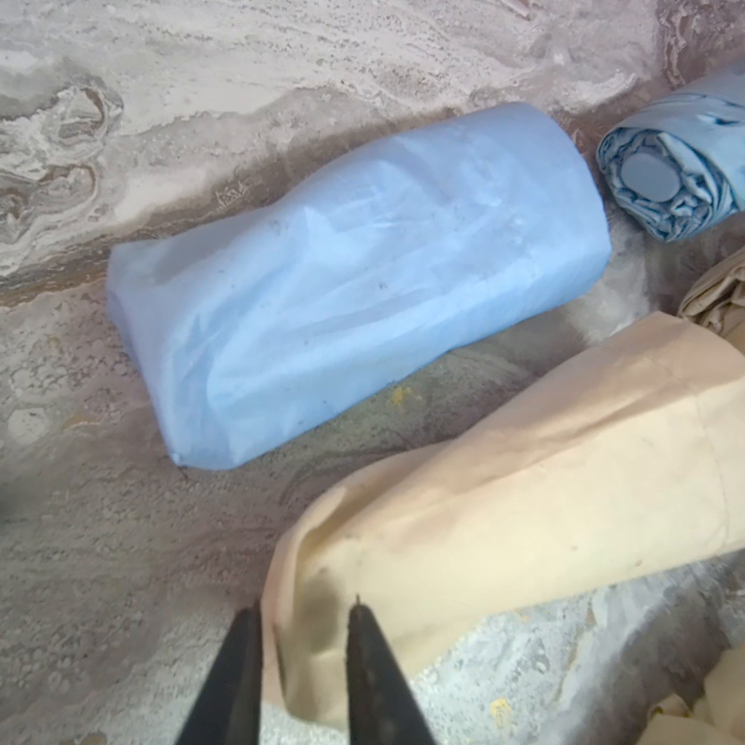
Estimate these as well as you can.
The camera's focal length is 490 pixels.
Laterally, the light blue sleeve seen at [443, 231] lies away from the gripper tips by 4.0 cm to the right.
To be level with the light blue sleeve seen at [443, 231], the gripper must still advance 8.0 cm.
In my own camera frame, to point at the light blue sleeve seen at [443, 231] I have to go up.
